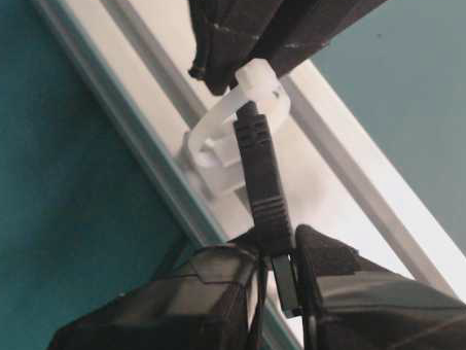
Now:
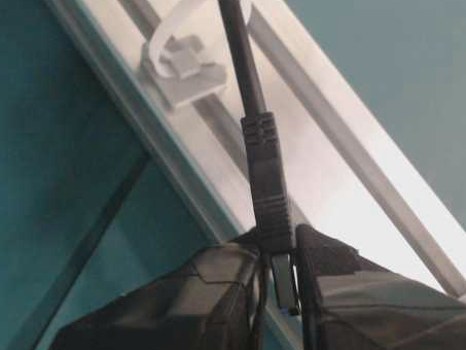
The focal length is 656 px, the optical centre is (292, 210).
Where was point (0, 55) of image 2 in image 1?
[36, 132]
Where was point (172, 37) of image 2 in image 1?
[214, 124]
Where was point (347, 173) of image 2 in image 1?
[392, 264]
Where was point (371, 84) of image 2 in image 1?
[412, 158]
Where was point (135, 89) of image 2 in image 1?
[175, 175]
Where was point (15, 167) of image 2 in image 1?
[52, 251]
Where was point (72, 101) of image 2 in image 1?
[109, 180]
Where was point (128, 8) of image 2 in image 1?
[167, 89]
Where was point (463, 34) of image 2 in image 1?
out of view
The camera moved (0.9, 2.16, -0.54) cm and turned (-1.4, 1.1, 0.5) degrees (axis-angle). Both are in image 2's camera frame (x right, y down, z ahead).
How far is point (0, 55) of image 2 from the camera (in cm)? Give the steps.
Match in image 1: (36, 132)
Lens distortion: small
Corrected for the turn = (36, 132) rotated by (1.4, -1.1, -0.5) degrees = (20, 117)
Disparity in y = 117 - 55 = 62 px
Pixels from centre = 117 - 210 = -93 px
Depth = (focal length * move down - pixels from centre * move ahead) / disparity = (656 * 2.16 - (-93) * (-0.54)) / 62 = (1416.96 - 50.22) / 62 = 1366.74 / 62 = 22.0 cm
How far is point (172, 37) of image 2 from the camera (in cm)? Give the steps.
Match in image 1: (214, 124)
Lens distortion: small
Corrected for the turn = (214, 124) rotated by (1.4, -1.1, -0.5) degrees = (200, 108)
Disparity in y = 108 - 37 = 71 px
Pixels from centre = 108 - 210 = -102 px
Depth = (focal length * move down - pixels from centre * move ahead) / disparity = (656 * 2.16 - (-102) * (-0.54)) / 71 = (1416.96 - 55.08) / 71 = 1361.88 / 71 = 19.2 cm
